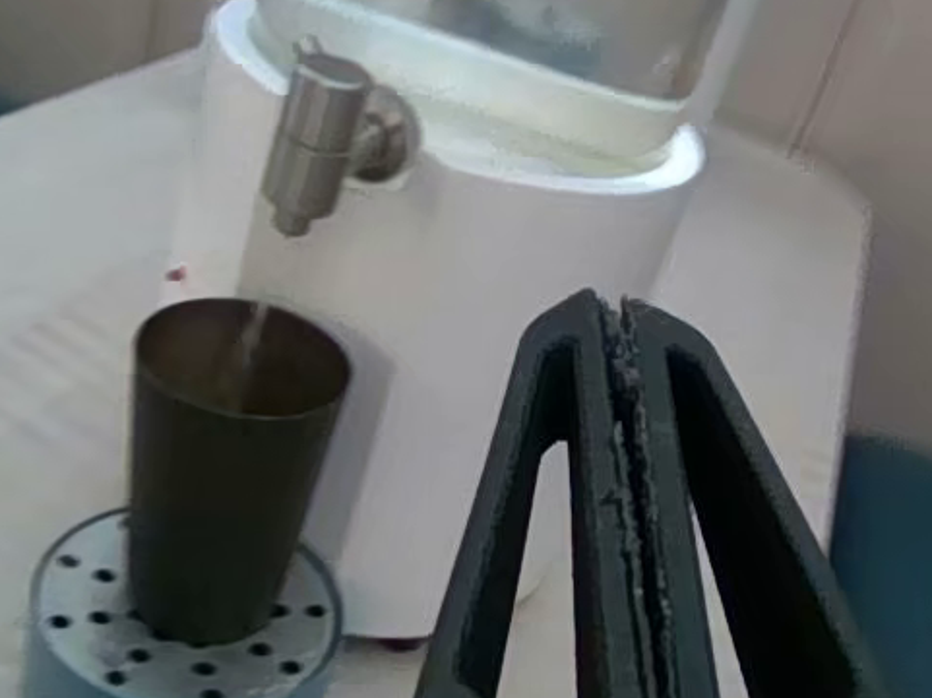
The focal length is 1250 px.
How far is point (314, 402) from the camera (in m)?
0.47
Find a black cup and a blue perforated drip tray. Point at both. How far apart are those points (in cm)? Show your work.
Black cup: pixel (227, 483), depth ≈ 42.9 cm
Blue perforated drip tray: pixel (179, 691), depth ≈ 45.0 cm
Gap in the image plane ≈ 7.9 cm
Depth gap = 45.0 − 42.9 = 2.1 cm
Distance = √(gap in the image plane² + depth gap²) = √(7.9² + 2.1²) = 8.2 cm
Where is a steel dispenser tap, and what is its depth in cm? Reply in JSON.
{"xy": [324, 134], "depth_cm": 39.6}
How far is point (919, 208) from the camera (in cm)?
138.4
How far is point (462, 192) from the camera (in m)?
0.45
